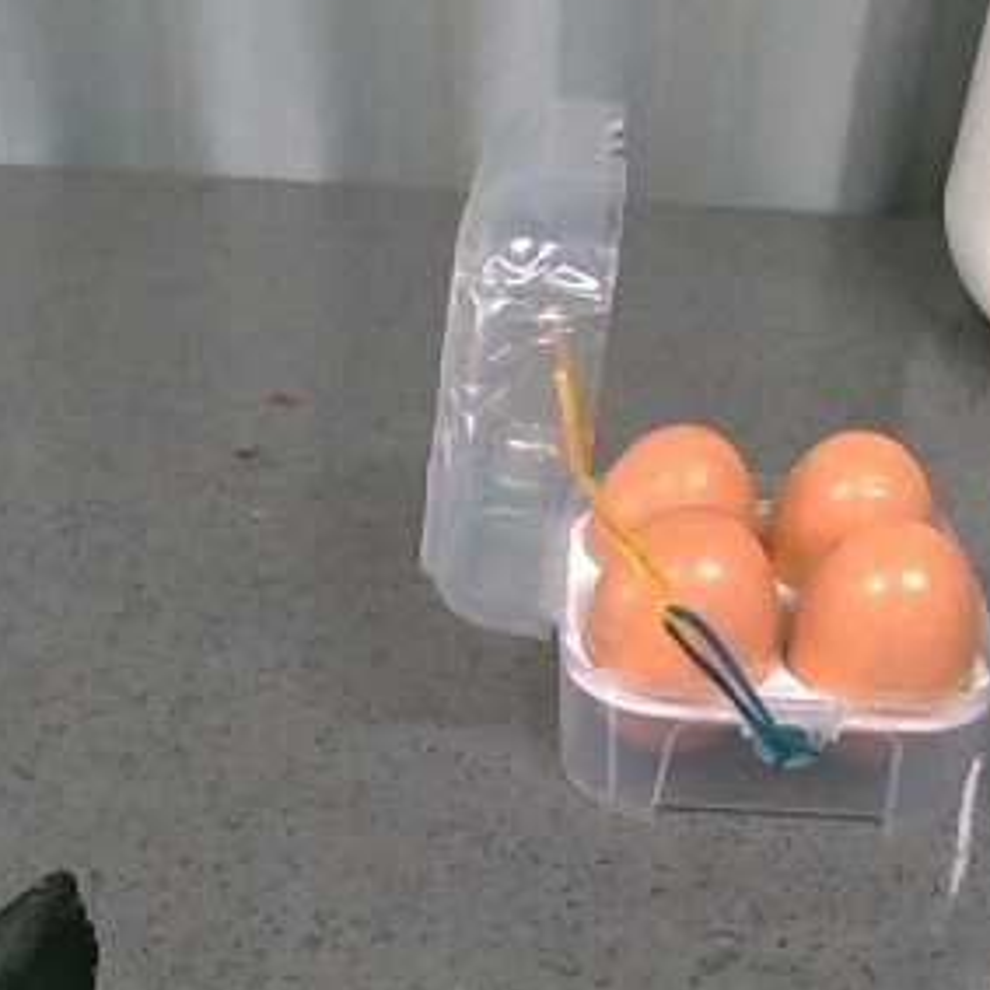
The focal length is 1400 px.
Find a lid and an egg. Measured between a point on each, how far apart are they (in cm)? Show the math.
Lid: at (543, 225), depth ≈ 26.2 cm
Egg: at (893, 603), depth ≈ 30.1 cm
Difference across the image ≈ 10.3 cm
Depth difference = 30.1 − 26.2 = 3.9 cm
Straight-line distance = √(difference across the image² + depth difference²) = √(10.3² + 3.9²) = 11.0 cm
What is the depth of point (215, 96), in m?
0.734
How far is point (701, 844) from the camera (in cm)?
31.1
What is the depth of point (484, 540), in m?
0.289
